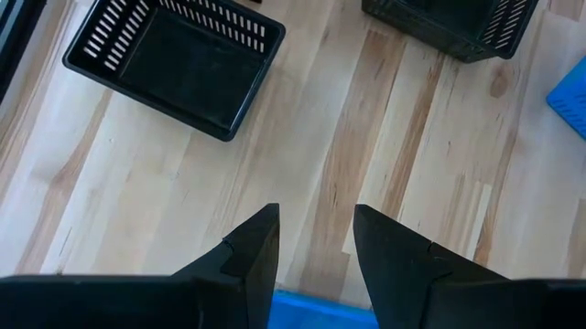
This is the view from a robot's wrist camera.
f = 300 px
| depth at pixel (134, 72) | 0.30 m |
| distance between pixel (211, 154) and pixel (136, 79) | 0.11 m |
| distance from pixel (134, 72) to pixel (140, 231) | 0.16 m |
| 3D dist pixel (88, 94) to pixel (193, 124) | 0.14 m |
